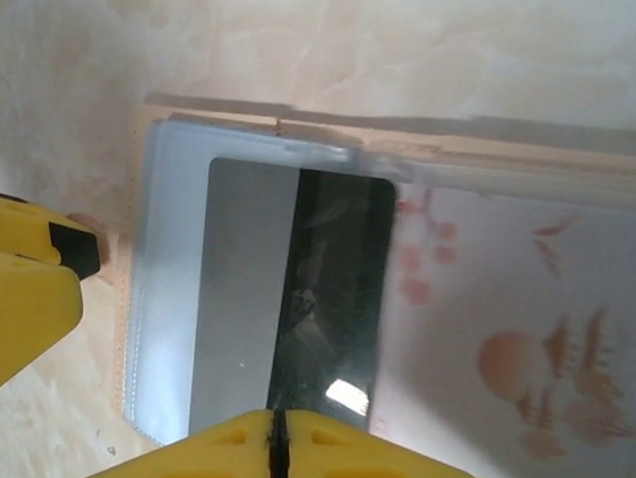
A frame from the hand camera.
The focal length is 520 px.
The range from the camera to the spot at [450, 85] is 10.7 centimeters.
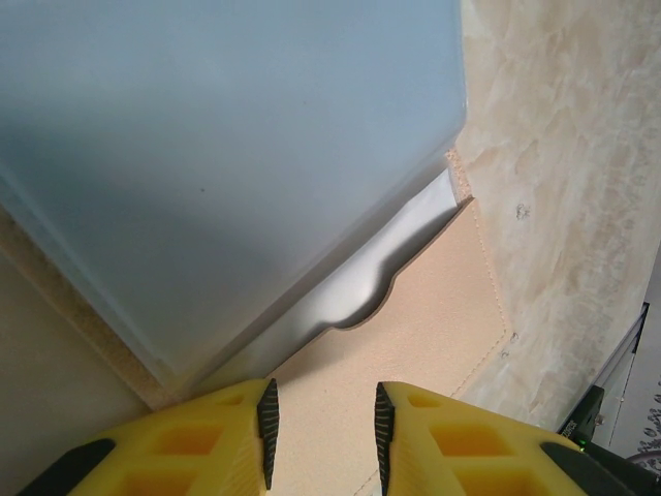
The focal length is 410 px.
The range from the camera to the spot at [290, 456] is 11.0 centimeters.
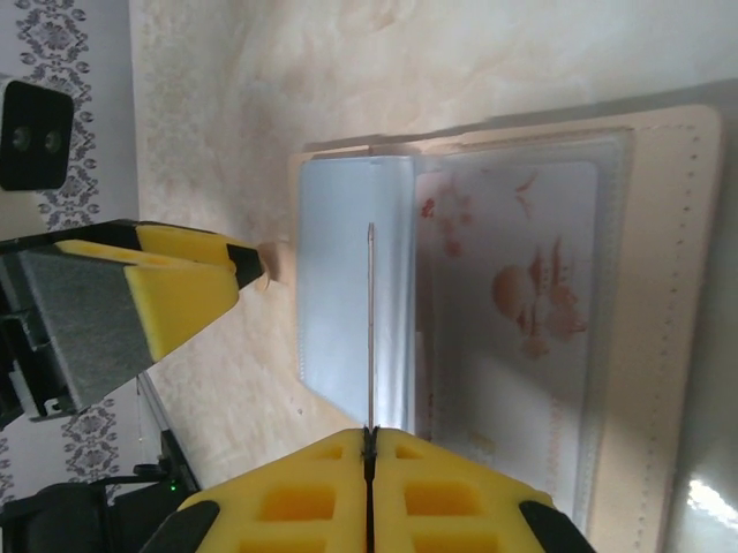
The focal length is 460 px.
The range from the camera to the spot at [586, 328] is 10.3 centimeters.
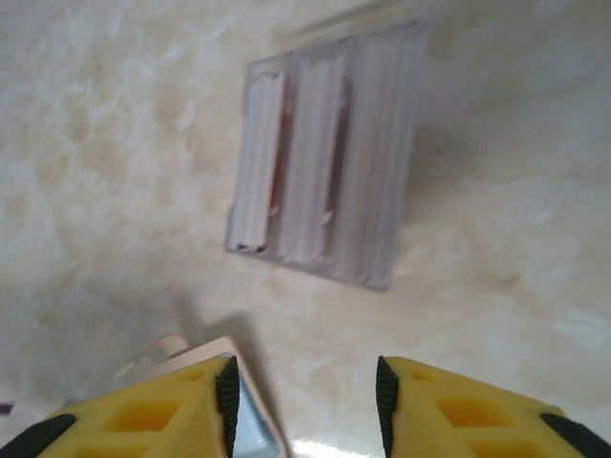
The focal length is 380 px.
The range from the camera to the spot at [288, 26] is 24.4 centimeters.
